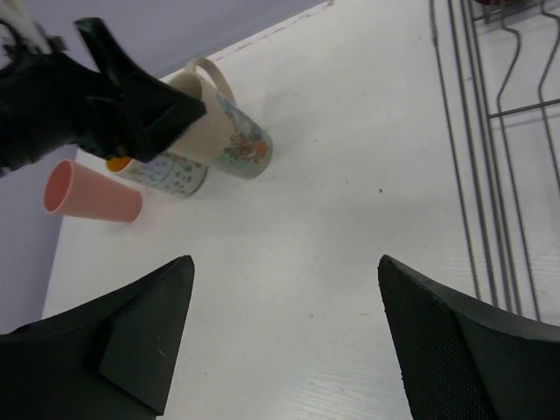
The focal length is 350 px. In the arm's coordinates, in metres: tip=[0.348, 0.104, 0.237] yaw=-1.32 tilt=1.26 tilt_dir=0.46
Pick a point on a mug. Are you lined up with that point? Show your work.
Mug: at (224, 140)
Going straight down, the gripper lands at: (414, 296)
Offset right in the picture ≈ -0.167 m
Offset up in the picture ≈ 0.174 m
Picture right, in the arm's axes = (cos(yaw), sin(yaw)) = (cos(-1.32), sin(-1.32)) = (0.248, -0.969)
Picture up, in the arm's axes = (-sin(yaw), cos(yaw)) = (0.969, 0.248)
Move = offset right × picture right + offset up × picture up = -0.167 × (0.248, -0.969) + 0.174 × (0.969, 0.248) = (0.127, 0.205) m
New position = tip + move = (0.348, 0.104) + (0.127, 0.205) = (0.475, 0.309) m
Distance to move = √(0.127² + 0.205²) = 0.241 m
Lined up (within 0.02 m)? 0.241 ≥ 0.02, so no
